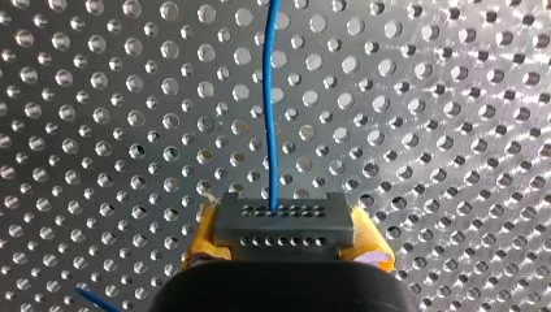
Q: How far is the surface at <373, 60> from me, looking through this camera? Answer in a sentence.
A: The surface at <373, 60> lies at roughly 216 millimeters from the camera.
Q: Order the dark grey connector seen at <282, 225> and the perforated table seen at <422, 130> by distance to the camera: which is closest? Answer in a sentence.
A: Looking at the dark grey connector seen at <282, 225> and the perforated table seen at <422, 130>, what sits nearer the lens is the dark grey connector.
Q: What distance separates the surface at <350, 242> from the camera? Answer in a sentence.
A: The range from the camera to the surface at <350, 242> is 114 millimeters.
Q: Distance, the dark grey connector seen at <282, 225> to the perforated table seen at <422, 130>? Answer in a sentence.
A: The direct distance between the dark grey connector seen at <282, 225> and the perforated table seen at <422, 130> works out to 145 millimeters.
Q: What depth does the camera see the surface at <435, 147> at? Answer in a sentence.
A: The distance between the lens and the surface at <435, 147> is 231 millimeters.
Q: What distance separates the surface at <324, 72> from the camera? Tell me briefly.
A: The surface at <324, 72> sits 218 millimeters from the camera.
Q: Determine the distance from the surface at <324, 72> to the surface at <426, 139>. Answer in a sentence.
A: From the surface at <324, 72> to the surface at <426, 139> it is 72 millimeters.
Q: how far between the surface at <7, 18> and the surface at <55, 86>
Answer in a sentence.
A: The distance from the surface at <7, 18> to the surface at <55, 86> is 42 millimeters.
